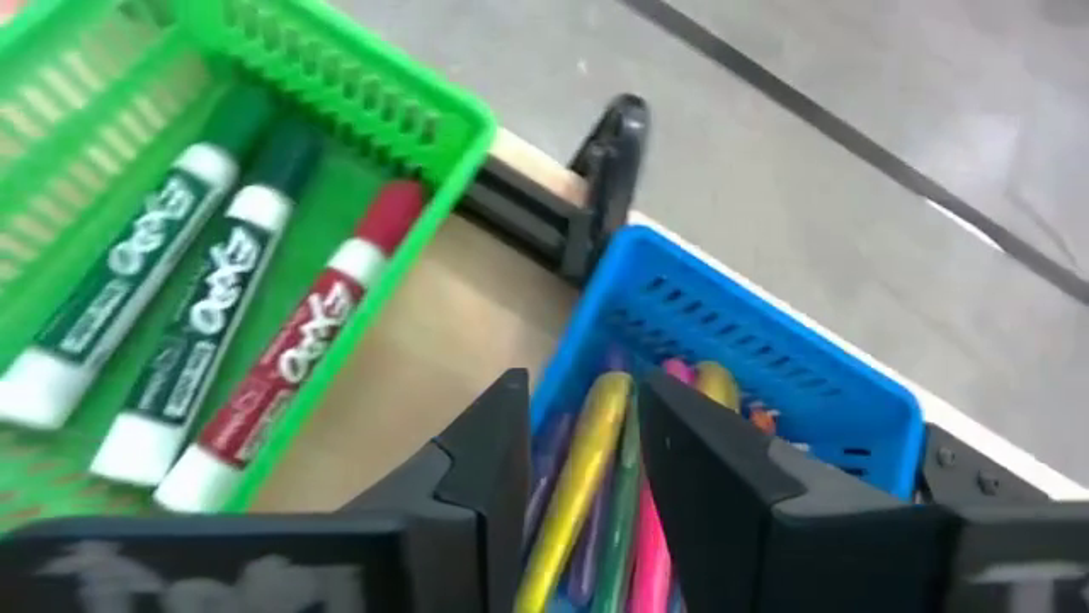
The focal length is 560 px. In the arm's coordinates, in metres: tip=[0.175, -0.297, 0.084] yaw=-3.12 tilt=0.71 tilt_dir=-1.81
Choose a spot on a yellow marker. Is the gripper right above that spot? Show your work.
Yellow marker: at (599, 424)
Spot straight below the gripper: (524, 431)
Offset right in the image ≈ 0.025 m
Offset up in the image ≈ 0.002 m
Image right, in the arm's axes = (cos(yaw), sin(yaw)) = (cos(-3.12), sin(-3.12)) = (-1.000, -0.022)
Image up, in the arm's axes = (-sin(yaw), cos(yaw)) = (0.022, -1.000)
Move = offset right × image right + offset up × image up = 0.025 × (-1.000, -0.022) + 0.002 × (0.022, -1.000) = (-0.025, -0.003) m
Target = tip + move = (0.175, -0.297) + (-0.025, -0.003) = (0.150, -0.300) m
Distance to move = √((-0.025)² + (-0.003)²) = 0.025 m
Lined up (within 0.02 m)? 0.025 ≥ 0.02, so no
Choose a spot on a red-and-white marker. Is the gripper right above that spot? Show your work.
Red-and-white marker: at (198, 486)
Spot straight below the gripper: (524, 431)
Offset right in the image ≈ -0.091 m
Offset up in the image ≈ -0.017 m
Image right, in the arm's axes = (cos(yaw), sin(yaw)) = (cos(-3.12), sin(-3.12)) = (-1.000, -0.022)
Image up, in the arm's axes = (-sin(yaw), cos(yaw)) = (0.022, -1.000)
Move = offset right × image right + offset up × image up = -0.091 × (-1.000, -0.022) + (-0.017) × (0.022, -1.000) = (0.091, 0.019) m
Target = tip + move = (0.175, -0.297) + (0.091, 0.019) = (0.266, -0.278) m
Distance to move = √(0.091² + 0.019²) = 0.093 m
Lined up (within 0.02 m)? 0.093 ≥ 0.02, so no
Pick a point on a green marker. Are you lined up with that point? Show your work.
Green marker: at (615, 576)
Spot straight below the gripper: (524, 431)
Offset right in the image ≈ 0.029 m
Offset up in the image ≈ -0.044 m
Image right, in the arm's axes = (cos(yaw), sin(yaw)) = (cos(-3.12), sin(-3.12)) = (-1.000, -0.022)
Image up, in the arm's axes = (-sin(yaw), cos(yaw)) = (0.022, -1.000)
Move = offset right × image right + offset up × image up = 0.029 × (-1.000, -0.022) + (-0.044) × (0.022, -1.000) = (-0.030, 0.043) m
Target = tip + move = (0.175, -0.297) + (-0.030, 0.043) = (0.145, -0.254) m
Distance to move = √((-0.030)² + 0.043²) = 0.052 m
Lined up (within 0.02 m)? 0.052 ≥ 0.02, so no
